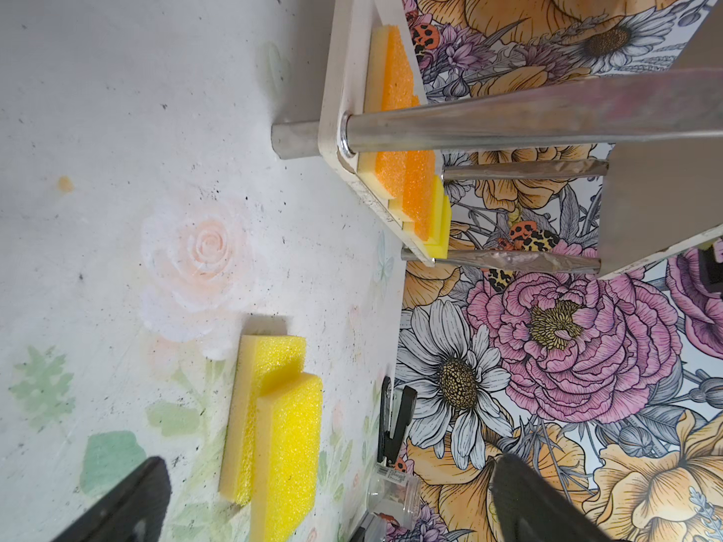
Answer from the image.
The left-right offset of the yellow sponge at column 291, row 407 with respect to the end effector is 3.4 cm to the left.
